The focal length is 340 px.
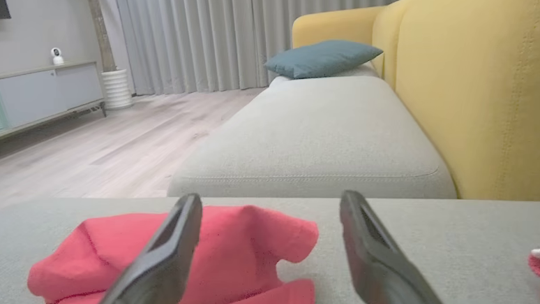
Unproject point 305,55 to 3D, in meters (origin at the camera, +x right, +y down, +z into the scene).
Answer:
(0.176, -0.479, 1.753)

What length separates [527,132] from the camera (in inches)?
18.85

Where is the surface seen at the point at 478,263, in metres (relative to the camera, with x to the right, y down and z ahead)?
(0.180, 0.095, 0.288)

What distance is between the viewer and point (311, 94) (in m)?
1.19

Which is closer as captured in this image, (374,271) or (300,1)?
(374,271)

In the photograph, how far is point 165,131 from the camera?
2402mm

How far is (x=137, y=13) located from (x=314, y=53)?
292.3 centimetres

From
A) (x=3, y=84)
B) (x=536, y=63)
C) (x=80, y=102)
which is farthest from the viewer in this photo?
(x=80, y=102)

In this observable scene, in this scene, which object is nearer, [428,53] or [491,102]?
[491,102]

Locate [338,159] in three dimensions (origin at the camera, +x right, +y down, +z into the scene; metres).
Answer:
(0.127, 0.015, 0.643)

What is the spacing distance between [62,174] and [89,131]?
0.97 meters

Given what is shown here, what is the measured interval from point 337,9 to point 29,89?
2740 millimetres

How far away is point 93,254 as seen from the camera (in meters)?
0.23

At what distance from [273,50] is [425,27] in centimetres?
286.1

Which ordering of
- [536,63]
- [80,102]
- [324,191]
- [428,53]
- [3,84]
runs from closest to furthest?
1. [536,63]
2. [324,191]
3. [428,53]
4. [3,84]
5. [80,102]

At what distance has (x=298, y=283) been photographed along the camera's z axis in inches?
10.07

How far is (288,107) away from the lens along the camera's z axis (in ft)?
3.32

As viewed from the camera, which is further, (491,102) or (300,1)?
(300,1)

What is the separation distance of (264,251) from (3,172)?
7.226 ft

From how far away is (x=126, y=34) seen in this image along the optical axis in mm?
3994

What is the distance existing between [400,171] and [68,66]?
285.2cm

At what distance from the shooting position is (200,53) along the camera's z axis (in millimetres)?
3884

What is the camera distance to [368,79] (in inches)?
58.80
